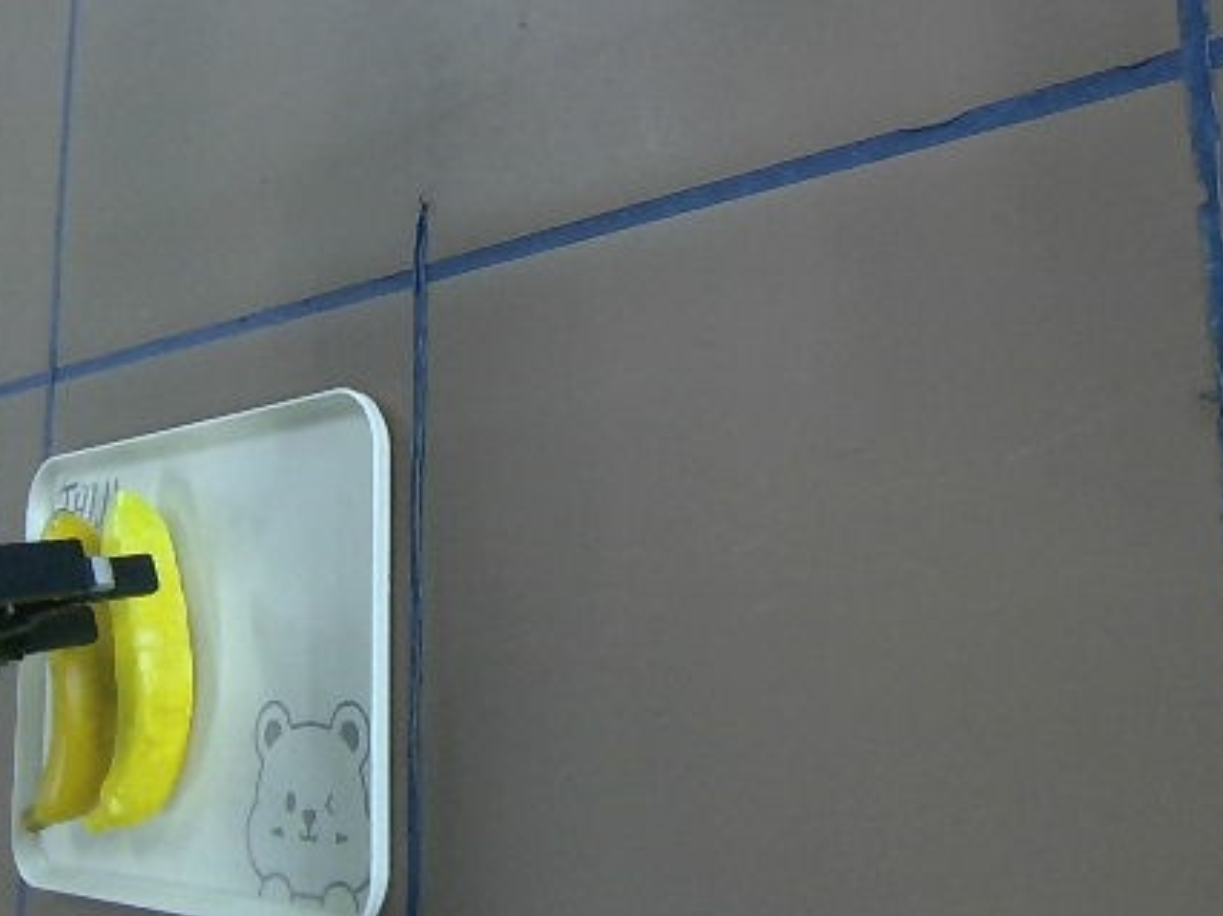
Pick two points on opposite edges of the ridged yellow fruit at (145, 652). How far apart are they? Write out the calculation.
Physical size ≈ 17.3 cm
Opposite edges: (137, 821), (153, 509)
Apparent size = √((153 − 137)² + (821 − 509)²) = 312 px
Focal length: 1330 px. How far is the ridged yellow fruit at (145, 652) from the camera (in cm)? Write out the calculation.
Depth = focal length × physical size ÷ apparent size = 1330 × 17.3 ÷ 312 = 73.7 cm
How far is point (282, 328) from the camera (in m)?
0.735
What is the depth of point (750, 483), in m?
0.520
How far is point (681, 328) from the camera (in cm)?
55.1
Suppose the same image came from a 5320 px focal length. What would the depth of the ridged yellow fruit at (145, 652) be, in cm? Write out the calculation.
Depth = focal length × physical size ÷ apparent size = 5320 × 17.3 ÷ 312 = 295.0 cm
